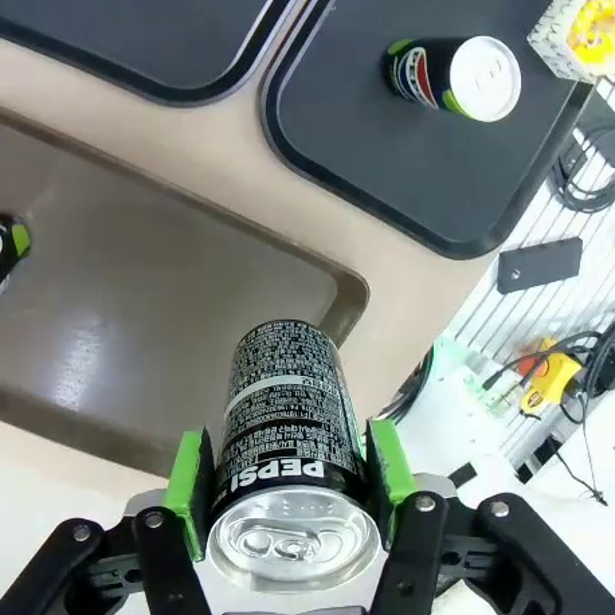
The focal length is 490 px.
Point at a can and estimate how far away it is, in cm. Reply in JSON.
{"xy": [293, 531], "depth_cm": 11.6}
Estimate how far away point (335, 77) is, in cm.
34.2
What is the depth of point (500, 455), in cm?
55.9
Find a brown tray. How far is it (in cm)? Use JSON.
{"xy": [102, 351], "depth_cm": 42.7}
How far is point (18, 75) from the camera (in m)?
0.304
